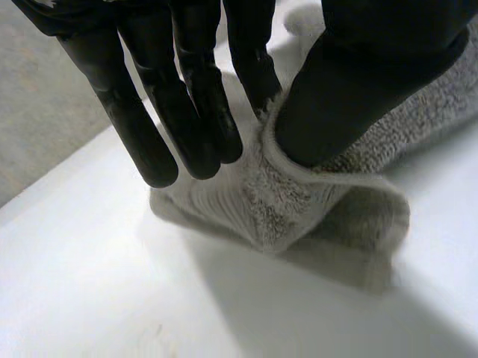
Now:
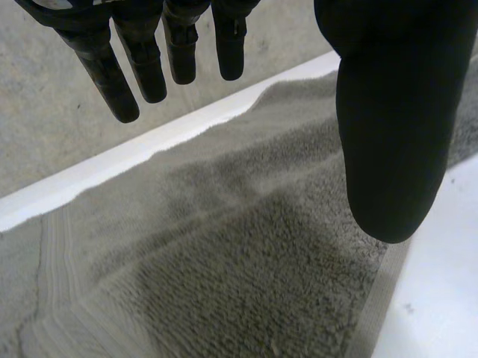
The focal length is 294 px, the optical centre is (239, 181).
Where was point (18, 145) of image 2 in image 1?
[48, 122]
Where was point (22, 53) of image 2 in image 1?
[29, 32]
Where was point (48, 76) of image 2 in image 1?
[58, 51]
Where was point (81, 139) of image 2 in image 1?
[101, 107]
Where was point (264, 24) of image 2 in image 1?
out of view
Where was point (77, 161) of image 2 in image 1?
[103, 128]
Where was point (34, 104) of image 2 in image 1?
[53, 81]
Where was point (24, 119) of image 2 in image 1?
[47, 97]
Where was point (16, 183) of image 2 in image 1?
[56, 158]
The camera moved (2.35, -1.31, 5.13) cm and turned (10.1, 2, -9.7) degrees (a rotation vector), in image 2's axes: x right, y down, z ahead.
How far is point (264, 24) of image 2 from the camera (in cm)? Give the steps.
Same point in image 1: out of view, so can't triangulate
Depth ≈ 66.3 cm
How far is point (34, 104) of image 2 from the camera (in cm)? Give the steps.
Same point in image 1: (53, 81)
Lens distortion: small
With the camera's turn undone = (53, 81) rotated by (-10.1, -2, 9.7) degrees = (63, 105)
Shift in x = 63 - 34 = 29 px
Pixels from centre = 63 - 239 = -176 px
Depth = (focal length × move right - pixels from centre × move ahead) / shift = (294 × 2.35 - (-176) × 5.13) / 29 = (690.9 - (-902.88)) / 29 = 1593.78 / 29 = 55.0 cm
